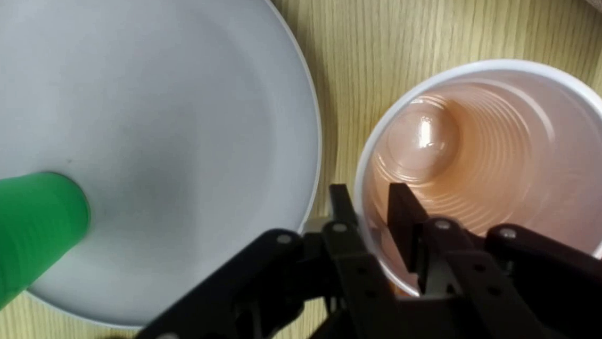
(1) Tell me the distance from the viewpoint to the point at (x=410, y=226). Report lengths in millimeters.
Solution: 141 millimeters
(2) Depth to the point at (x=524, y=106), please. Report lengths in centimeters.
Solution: 16.9 centimeters
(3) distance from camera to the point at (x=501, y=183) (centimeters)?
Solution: 20.0 centimeters
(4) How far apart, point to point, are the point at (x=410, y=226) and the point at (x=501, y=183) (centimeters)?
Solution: 8.8 centimeters
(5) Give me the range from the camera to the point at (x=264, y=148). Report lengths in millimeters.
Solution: 260 millimeters
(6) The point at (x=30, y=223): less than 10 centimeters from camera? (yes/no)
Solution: no
